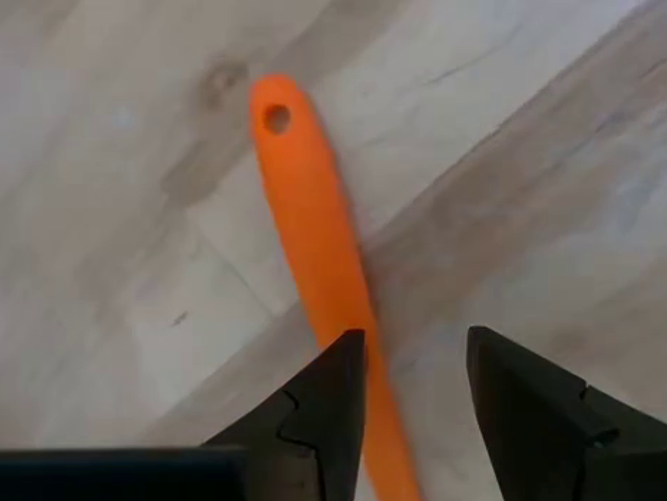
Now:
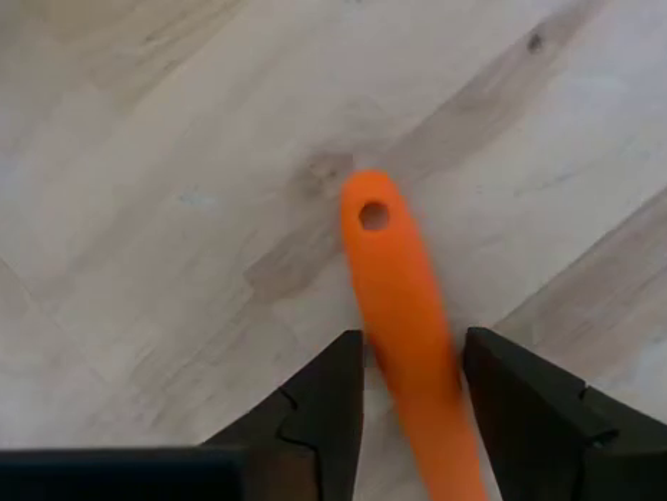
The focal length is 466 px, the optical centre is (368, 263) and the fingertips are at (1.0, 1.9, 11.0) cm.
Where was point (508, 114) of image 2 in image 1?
[392, 10]
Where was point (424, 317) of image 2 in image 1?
[331, 218]
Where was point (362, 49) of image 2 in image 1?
out of view
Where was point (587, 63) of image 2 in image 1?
out of view
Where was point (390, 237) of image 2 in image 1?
[293, 140]
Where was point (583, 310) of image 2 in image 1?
[472, 208]
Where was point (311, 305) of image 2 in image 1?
[219, 207]
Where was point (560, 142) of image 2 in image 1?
[444, 37]
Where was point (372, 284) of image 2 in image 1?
[281, 187]
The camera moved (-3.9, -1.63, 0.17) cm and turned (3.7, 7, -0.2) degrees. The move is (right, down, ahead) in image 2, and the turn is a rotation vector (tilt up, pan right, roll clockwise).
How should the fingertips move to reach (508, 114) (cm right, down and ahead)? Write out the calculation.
In image 1: (392, 10)
Lens distortion: small
Without the rotation = (392, 10) rotated by (-3.7, -7, 0.2) degrees = (336, 47)
Parallax in x = 336 − 508 = -172 px
Pixels from centre = 336 − 368 = -32 px
Depth = (focal length × move right − pixels from centre × move ahead) / parallax = (466 × (-3.9) − (-32) × 0.17) / (-172) = (-1817.4 − (-5.44)) / (-172) = -1811.96 / (-172) = 10.5 cm
Right of the camera = (x − centre x) × depth / focal length = (508 − 368) × 10.5 / 466 = 3.2 cm
Down from the camera = (y − centre y) × depth / focal length = (114 − 263) × 10.5 / 466 = -3.4 cm
From the fingertips = (right, down, depth) − fingertips = (3.2, -3.4, 10.5) − (1.0, 1.9, 11.0) = (2.2, -5.3, -0.5) cm
Would the fingertips close on that exact spot? no
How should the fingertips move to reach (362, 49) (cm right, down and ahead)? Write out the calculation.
In image 1: out of view, so can't triangulate
Depth ≈ 10.7 cm
Right of the camera = (x − centre x) × depth / focal length = (362 − 368) × 10.7 / 466 = -0.1 cm
Down from the camera = (y − centre y) × depth / focal length = (49 − 263) × 10.7 / 466 = -4.9 cm
From the fingertips = (right, down, depth) − fingertips = (-0.1, -4.9, 10.7) − (1.0, 1.9, 11.0) = (-1.1, -6.8, -0.3) cm
Would the fingertips close on that exact spot? no
